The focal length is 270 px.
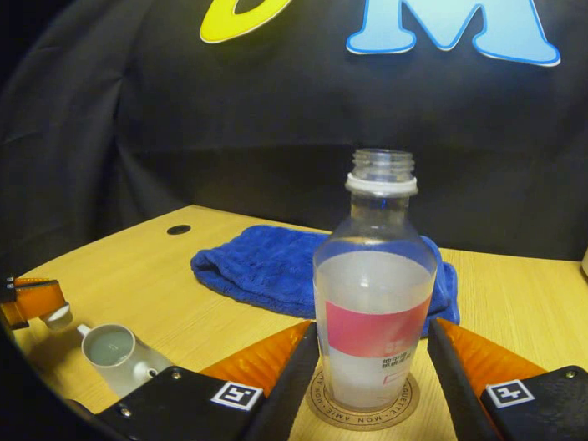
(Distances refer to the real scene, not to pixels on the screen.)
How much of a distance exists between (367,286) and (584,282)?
0.393 m

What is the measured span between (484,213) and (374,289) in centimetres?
36.7

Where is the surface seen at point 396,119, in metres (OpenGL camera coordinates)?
(0.153, 0.182, -0.374)

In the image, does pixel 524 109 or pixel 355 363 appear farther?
pixel 524 109

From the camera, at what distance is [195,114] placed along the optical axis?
1.931 feet

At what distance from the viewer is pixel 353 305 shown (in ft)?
0.325

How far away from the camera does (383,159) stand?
0.096 meters

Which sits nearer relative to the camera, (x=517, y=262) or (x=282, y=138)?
(x=517, y=262)

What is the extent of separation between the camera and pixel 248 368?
0.097 m

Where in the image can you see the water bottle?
(375, 297)

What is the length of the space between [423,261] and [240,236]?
0.378 meters

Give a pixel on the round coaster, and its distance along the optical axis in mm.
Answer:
(360, 410), 137 mm

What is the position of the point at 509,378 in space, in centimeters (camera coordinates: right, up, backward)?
(7.2, -7.0, -5.8)

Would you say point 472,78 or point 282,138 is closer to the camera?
point 472,78

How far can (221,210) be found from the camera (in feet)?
2.230

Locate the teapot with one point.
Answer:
(115, 354)

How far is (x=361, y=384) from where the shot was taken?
0.391 ft

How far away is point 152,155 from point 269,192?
478 millimetres

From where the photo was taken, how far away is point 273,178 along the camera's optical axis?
54.7 cm

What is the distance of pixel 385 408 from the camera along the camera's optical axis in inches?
5.43

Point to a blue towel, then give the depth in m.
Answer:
[270,268], 0.323 m

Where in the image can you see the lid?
(58, 315)
